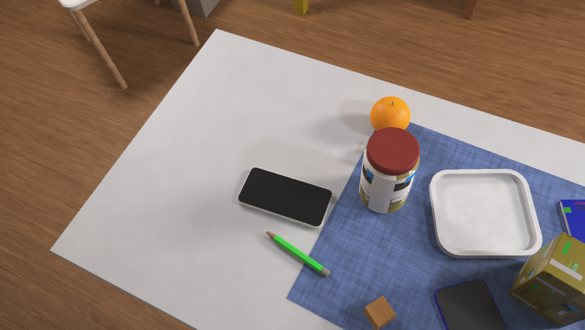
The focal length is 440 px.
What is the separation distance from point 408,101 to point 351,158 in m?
0.154

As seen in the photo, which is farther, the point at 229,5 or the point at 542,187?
the point at 229,5

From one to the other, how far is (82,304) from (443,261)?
4.298 ft

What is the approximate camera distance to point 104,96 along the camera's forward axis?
193.6cm

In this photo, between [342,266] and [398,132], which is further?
[342,266]

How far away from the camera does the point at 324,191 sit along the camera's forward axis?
0.689 metres

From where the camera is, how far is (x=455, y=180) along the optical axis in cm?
68.6

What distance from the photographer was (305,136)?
752mm

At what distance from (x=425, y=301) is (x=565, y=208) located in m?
0.251

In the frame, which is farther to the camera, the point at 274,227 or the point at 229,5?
the point at 229,5

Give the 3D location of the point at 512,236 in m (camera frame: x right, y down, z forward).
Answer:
(0.318, 0.103, 0.637)

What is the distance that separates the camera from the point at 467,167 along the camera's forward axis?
2.293 feet

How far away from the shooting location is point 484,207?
661 millimetres

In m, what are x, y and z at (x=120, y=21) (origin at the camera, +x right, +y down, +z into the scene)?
(-0.841, -0.700, 2.164)

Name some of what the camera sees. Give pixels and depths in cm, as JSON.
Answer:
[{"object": "pencil", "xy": [299, 254], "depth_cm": 64.0}, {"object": "phone", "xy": [285, 197], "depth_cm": 68.9}, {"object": "box", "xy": [557, 281], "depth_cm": 49.8}, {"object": "jar", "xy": [388, 169], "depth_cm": 55.7}]

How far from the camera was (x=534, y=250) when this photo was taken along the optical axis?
61.5 centimetres

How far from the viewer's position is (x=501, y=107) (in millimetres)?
1756

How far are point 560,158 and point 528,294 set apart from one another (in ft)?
0.828
